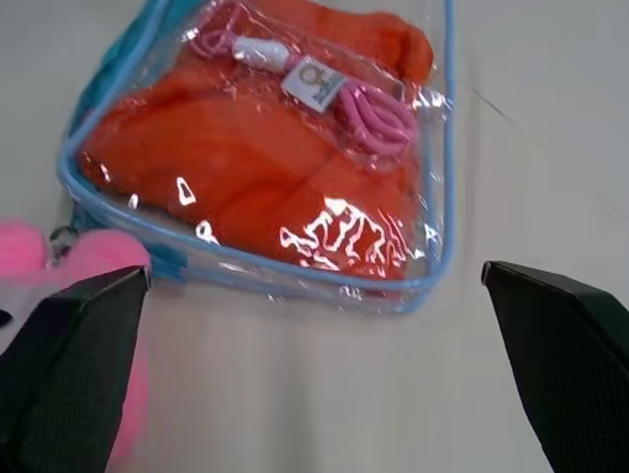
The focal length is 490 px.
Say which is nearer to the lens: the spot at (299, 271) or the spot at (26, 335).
the spot at (26, 335)
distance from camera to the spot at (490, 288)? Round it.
0.10m
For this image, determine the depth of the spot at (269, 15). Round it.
0.29m
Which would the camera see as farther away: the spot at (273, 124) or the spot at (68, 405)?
the spot at (273, 124)
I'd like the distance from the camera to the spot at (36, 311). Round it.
0.07m
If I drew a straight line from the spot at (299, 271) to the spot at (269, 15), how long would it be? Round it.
0.16m
